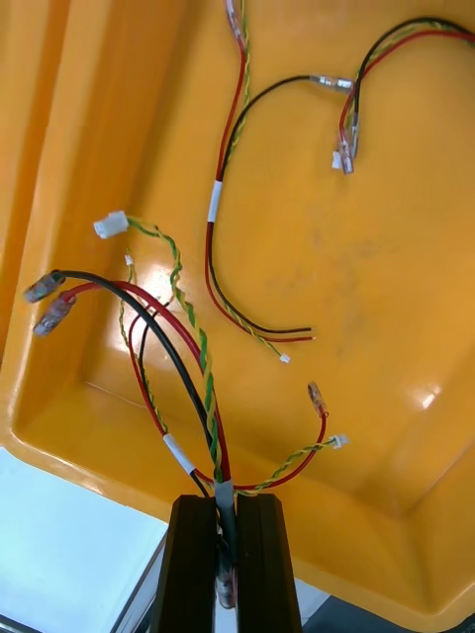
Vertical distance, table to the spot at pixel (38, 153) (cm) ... 6
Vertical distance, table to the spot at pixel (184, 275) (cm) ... 0
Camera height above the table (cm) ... 23
